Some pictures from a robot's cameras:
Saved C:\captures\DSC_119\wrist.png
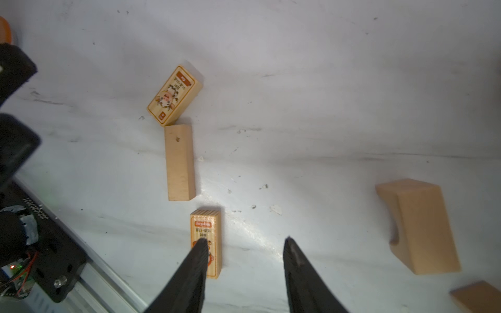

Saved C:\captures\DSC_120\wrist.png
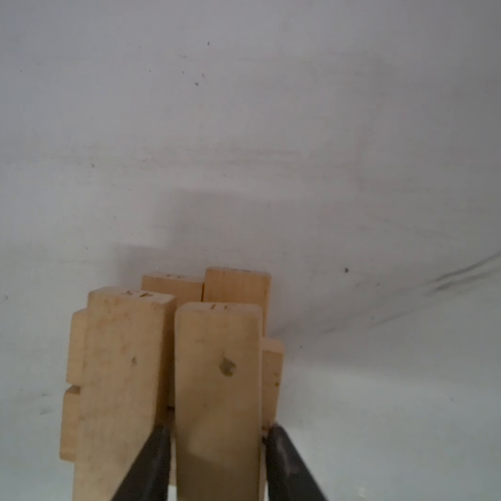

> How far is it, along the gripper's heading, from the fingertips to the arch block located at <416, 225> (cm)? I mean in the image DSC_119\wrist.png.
2.9 centimeters.
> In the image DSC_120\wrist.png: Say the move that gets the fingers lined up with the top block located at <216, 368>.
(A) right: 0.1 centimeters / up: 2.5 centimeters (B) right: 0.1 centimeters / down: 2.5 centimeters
A
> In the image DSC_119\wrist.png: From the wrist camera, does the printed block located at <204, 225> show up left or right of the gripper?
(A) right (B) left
B
